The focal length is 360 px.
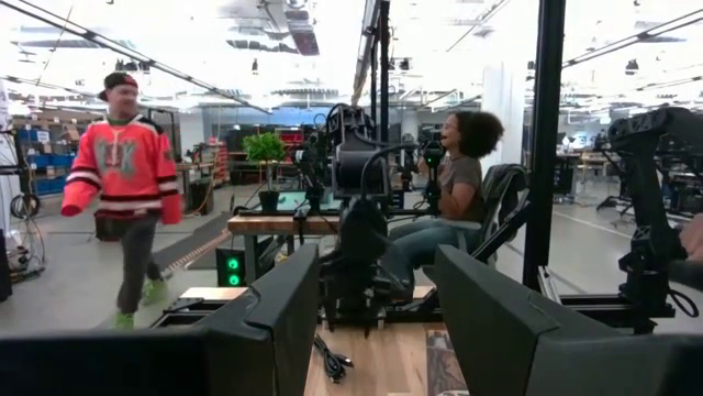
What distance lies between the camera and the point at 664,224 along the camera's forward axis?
0.669m

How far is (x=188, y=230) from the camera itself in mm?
4606

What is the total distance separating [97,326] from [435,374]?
260.2cm

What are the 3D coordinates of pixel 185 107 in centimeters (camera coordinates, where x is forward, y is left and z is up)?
(536.5, 255.9, 141.6)

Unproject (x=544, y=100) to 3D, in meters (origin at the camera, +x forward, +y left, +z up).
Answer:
(0.642, -0.347, 0.182)

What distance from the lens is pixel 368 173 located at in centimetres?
47.5

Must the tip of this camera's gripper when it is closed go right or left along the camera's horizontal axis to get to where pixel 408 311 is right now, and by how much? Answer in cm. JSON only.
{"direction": "right", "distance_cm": 9.7}

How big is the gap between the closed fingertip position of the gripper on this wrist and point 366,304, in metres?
0.625

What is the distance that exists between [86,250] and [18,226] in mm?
621

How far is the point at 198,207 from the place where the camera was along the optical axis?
5421 mm

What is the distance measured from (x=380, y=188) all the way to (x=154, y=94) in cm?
596.6

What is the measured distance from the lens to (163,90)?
5.328m

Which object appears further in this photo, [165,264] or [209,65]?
[209,65]

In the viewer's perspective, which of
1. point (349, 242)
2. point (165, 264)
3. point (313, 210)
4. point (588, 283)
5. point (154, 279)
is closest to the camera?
point (349, 242)

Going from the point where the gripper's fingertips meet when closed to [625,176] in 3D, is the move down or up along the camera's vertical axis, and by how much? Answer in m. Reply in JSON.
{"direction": "up", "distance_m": 0.066}

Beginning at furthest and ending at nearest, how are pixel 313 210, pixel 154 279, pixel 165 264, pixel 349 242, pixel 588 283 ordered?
1. pixel 165 264
2. pixel 154 279
3. pixel 588 283
4. pixel 313 210
5. pixel 349 242

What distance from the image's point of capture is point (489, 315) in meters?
0.074

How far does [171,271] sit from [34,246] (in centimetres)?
153.9

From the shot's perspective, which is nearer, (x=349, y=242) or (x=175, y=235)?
(x=349, y=242)

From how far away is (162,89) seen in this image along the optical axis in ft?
17.468

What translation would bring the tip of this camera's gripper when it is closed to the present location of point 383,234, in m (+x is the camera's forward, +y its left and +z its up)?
(0.382, -0.031, -0.028)

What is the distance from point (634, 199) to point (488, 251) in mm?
306

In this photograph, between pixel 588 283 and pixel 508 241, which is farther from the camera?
pixel 588 283

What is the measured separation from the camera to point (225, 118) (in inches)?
212.96

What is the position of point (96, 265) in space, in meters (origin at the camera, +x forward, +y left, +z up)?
(3.423, 2.507, -0.631)

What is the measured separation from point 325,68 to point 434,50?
1.554 m

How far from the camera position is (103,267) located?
132.02 inches
